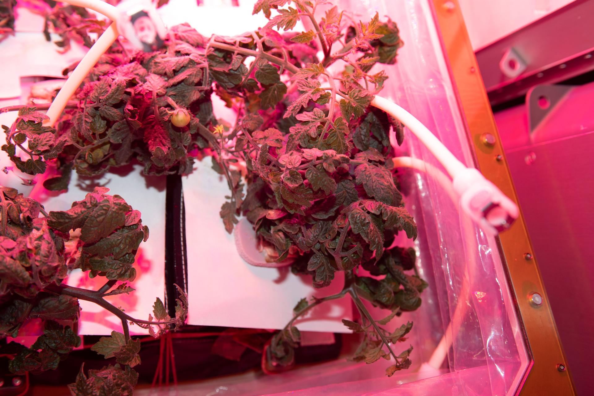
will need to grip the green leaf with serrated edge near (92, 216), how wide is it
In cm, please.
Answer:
That'd be about 2.9 centimetres.
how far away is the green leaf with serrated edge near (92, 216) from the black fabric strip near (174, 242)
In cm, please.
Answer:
Roughly 10.6 centimetres in a straight line.
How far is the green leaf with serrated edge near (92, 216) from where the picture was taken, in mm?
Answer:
It's roughly 270 millimetres from the lens.
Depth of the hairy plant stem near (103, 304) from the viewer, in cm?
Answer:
Roughly 29.7 centimetres from the viewpoint.
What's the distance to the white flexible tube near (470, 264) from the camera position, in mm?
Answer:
I'd estimate 354 millimetres.
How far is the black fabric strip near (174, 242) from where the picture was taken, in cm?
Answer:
Roughly 37.0 centimetres.
